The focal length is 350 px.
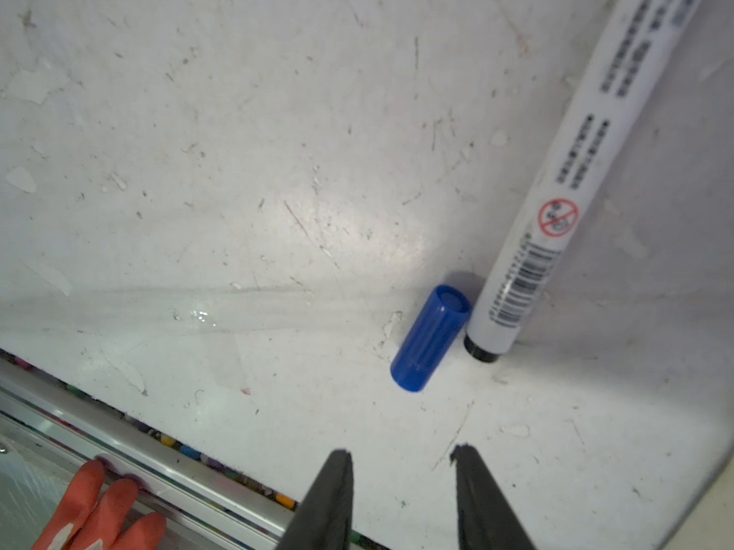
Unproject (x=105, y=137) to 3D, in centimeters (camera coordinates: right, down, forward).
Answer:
(-9.3, -4.6, 13.4)

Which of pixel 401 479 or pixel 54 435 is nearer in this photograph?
pixel 401 479

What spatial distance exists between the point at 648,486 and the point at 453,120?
0.13 meters

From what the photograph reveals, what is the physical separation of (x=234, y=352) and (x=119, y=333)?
0.07 metres

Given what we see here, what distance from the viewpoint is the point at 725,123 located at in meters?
0.07

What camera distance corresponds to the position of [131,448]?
0.24 metres

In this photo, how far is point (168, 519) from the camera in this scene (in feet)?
0.87

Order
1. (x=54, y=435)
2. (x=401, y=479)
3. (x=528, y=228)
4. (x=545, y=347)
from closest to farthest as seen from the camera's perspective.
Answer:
(x=528, y=228)
(x=545, y=347)
(x=401, y=479)
(x=54, y=435)

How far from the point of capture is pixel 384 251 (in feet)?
0.37

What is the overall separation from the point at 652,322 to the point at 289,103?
0.12 m

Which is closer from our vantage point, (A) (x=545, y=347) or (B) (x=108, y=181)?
(A) (x=545, y=347)

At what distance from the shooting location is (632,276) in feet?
0.29

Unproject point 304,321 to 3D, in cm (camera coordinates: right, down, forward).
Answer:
(-2.3, 1.7, 13.7)

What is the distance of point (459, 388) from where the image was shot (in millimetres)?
124

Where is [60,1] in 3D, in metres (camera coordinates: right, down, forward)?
(-0.095, -0.080, 0.117)

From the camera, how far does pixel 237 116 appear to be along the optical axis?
110 mm

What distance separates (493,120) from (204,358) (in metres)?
0.15

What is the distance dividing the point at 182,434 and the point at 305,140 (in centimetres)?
18.0

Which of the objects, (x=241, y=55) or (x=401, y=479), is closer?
(x=241, y=55)

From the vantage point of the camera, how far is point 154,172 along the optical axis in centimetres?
13.2

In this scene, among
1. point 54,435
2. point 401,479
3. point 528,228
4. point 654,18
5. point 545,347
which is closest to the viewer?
point 654,18

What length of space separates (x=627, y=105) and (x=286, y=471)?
0.653 ft

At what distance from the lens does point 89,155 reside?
141mm
